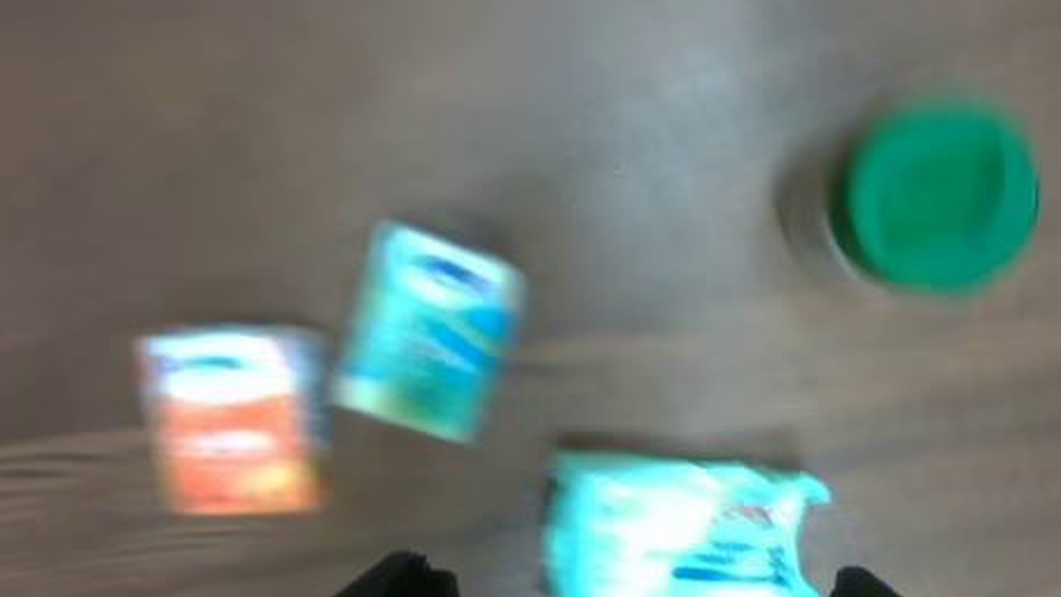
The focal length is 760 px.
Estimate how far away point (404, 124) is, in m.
0.313
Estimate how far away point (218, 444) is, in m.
0.293
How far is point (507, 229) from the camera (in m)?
0.322
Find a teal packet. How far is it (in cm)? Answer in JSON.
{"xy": [670, 542], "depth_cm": 32.3}
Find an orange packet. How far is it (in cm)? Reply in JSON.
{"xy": [225, 378], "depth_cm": 29.2}
